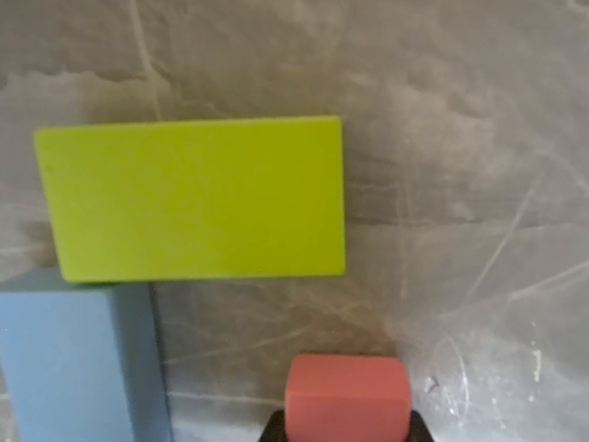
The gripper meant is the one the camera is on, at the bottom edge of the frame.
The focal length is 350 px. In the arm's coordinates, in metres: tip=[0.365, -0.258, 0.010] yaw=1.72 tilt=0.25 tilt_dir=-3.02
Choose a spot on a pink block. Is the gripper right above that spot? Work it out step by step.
Pink block: pixel (347, 395)
Spot straight below the gripper: (338, 431)
Gap right in the picture: about 0.002 m
Gap up in the picture: about 0.019 m
Picture right, in the arm's axes = (cos(yaw), sin(yaw)) = (cos(1.72), sin(1.72)) = (-0.149, 0.989)
Picture up, in the arm's axes = (-sin(yaw), cos(yaw)) = (-0.989, -0.149)
Move = gap right * picture right + gap up * picture up = 0.002 * (-0.149, 0.989) + 0.019 * (-0.989, -0.149) = (-0.019, -0.001) m
Target = tip + move = (0.365, -0.258) + (-0.019, -0.001) = (0.346, -0.259) m
Length of the move = sqrt((-0.019)^2 + (-0.001)^2) = 0.019 m
Lined up (within 0.02 m)? 0.019 < 0.02, so yes
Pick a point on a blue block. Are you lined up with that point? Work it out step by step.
Blue block: pixel (79, 395)
Spot straight below the gripper: (338, 431)
Gap right in the picture: about -0.061 m
Gap up in the picture: about 0.018 m
Picture right, in the arm's axes = (cos(yaw), sin(yaw)) = (cos(1.72), sin(1.72)) = (-0.149, 0.989)
Picture up, in the arm's axes = (-sin(yaw), cos(yaw)) = (-0.989, -0.149)
Move = gap right * picture right + gap up * picture up = -0.061 * (-0.149, 0.989) + 0.018 * (-0.989, -0.149) = (-0.009, -0.063) m
Target = tip + move = (0.365, -0.258) + (-0.009, -0.063) = (0.356, -0.321) m
Length of the move = sqrt((-0.009)^2 + (-0.063)^2) = 0.064 m
Lined up (within 0.02 m)? 0.064 >= 0.02, so no
